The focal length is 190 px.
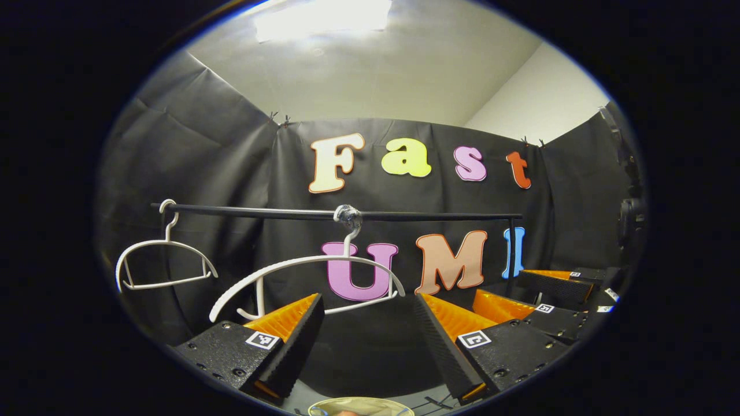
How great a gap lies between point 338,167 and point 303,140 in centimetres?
31.1

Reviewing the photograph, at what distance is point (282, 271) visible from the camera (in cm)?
69.5

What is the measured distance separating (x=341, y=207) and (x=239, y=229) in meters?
0.591

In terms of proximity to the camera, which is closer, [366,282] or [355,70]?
[366,282]

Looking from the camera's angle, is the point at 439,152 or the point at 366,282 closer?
the point at 366,282

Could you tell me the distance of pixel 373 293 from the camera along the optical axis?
677 mm

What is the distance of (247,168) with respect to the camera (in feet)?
2.250

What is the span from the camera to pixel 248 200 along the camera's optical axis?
679 millimetres

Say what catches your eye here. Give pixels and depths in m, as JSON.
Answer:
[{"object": "rail", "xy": [404, 215], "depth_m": 0.307}]

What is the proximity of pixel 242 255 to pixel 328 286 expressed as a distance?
0.391 meters

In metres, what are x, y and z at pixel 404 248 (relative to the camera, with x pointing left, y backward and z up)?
(-0.134, -0.687, -0.167)

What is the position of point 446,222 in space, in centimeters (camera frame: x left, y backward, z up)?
(-30.8, -70.2, -5.4)

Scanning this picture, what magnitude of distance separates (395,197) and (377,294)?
455mm

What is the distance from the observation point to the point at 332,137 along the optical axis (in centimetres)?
87.7

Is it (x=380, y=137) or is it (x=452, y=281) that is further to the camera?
(x=380, y=137)

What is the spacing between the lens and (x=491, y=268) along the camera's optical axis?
2.135ft

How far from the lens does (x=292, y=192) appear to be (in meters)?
0.789

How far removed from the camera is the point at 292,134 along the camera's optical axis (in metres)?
0.908
